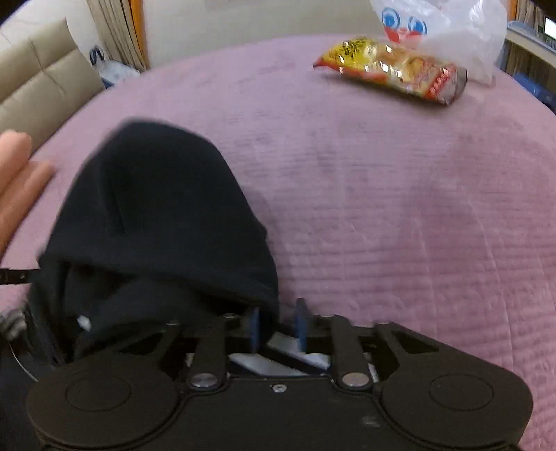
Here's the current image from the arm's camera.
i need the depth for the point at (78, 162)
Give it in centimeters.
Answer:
43.3 centimeters
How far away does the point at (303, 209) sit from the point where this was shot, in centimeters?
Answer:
23.4 centimeters
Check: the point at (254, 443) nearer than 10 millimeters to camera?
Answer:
no
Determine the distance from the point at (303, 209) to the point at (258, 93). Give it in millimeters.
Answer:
317 millimeters
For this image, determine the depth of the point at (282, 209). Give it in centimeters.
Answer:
23.9 centimeters
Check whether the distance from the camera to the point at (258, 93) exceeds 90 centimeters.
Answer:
no
